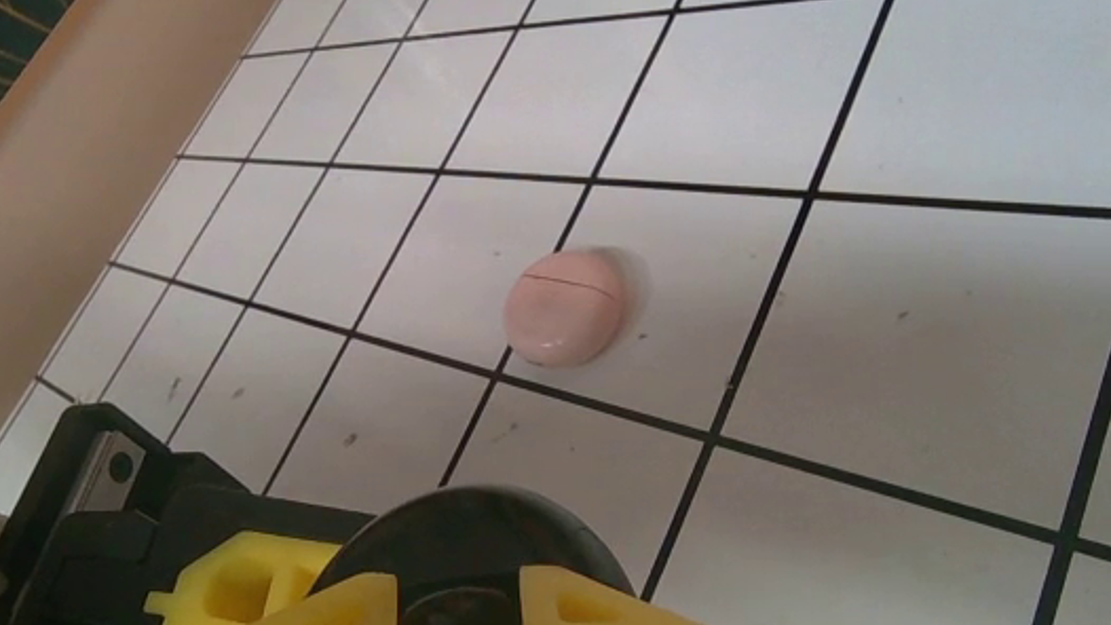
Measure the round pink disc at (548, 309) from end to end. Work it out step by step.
Real span ≈ 4.8 cm
Edge pixels: (505, 309), (624, 309)
Span in the image = 624 - 505 = 119 px
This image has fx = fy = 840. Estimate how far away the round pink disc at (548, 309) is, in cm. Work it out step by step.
Distance = focal length * real span / span in the image = 840 * 4.8 / 119 = 33.9 cm
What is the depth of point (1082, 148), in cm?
25.7
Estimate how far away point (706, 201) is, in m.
0.333
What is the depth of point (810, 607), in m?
0.239
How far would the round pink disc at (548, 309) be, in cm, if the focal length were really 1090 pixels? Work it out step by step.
Distance = focal length * real span / span in the image = 1090 * 4.8 / 119 = 44.0 cm
